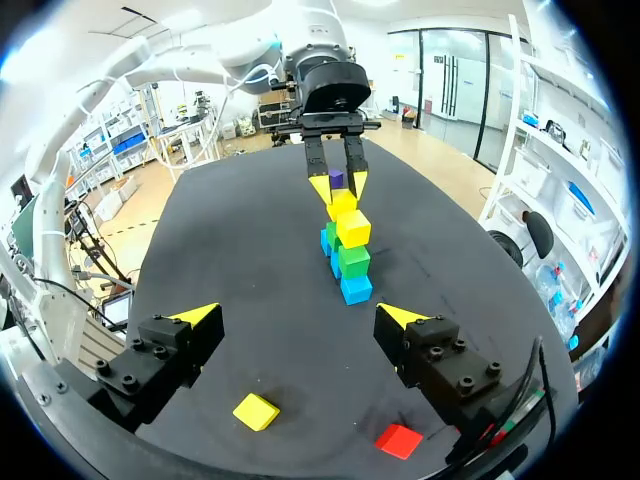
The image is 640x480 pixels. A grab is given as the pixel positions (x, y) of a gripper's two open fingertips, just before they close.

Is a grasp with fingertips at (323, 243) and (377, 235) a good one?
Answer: Yes

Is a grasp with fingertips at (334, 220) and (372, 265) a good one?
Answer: No

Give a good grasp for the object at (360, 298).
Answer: [[334, 253], [377, 248]]

